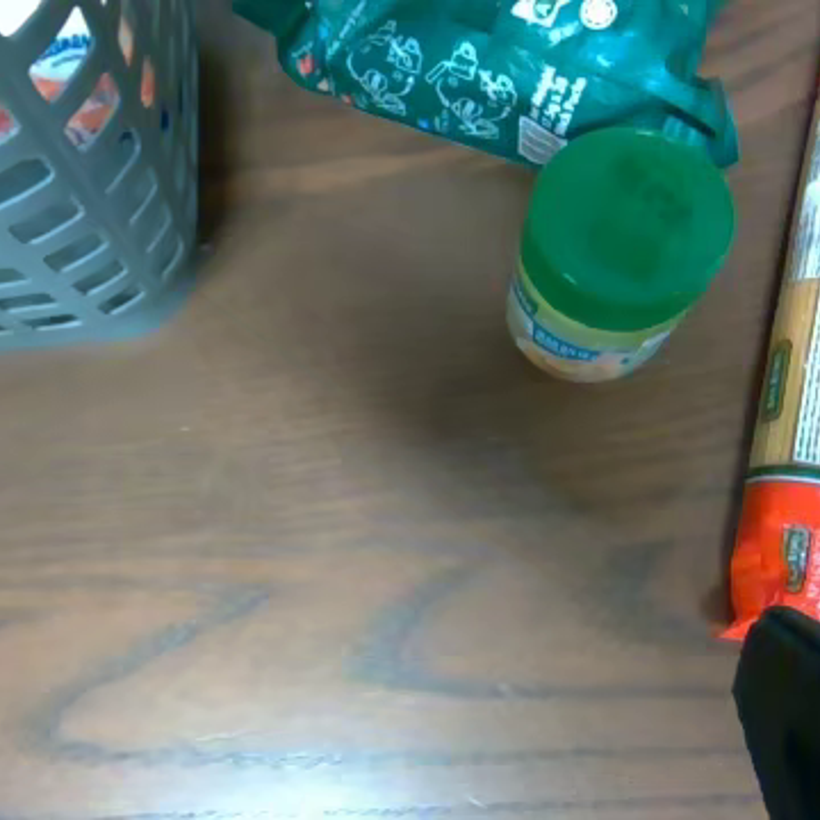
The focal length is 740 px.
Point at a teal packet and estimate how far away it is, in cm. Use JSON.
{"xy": [506, 76], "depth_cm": 28.6}
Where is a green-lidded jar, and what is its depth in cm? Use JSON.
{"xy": [632, 217], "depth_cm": 24.0}
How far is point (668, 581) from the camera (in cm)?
28.2
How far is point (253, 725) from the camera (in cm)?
28.4
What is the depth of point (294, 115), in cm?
36.9
